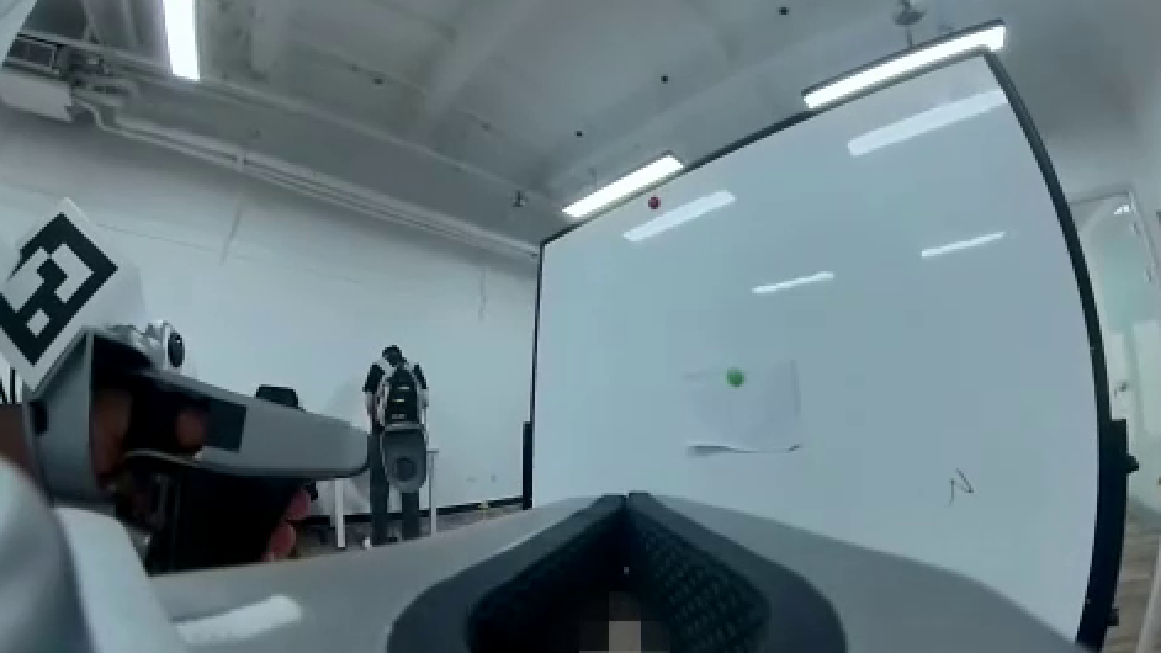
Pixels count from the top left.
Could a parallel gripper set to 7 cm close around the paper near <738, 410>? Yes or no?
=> No.
